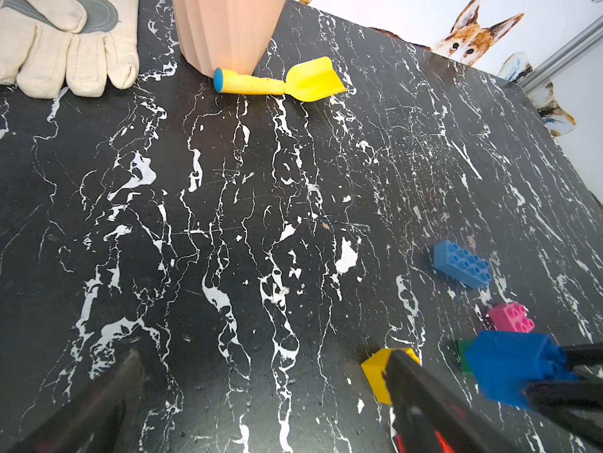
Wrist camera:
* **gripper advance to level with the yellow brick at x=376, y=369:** 9 centimeters
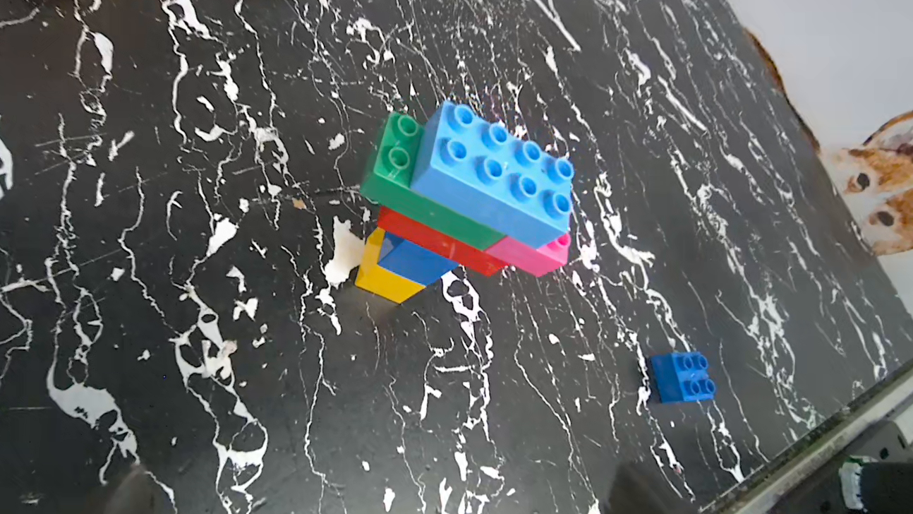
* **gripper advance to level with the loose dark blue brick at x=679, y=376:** 19 centimeters
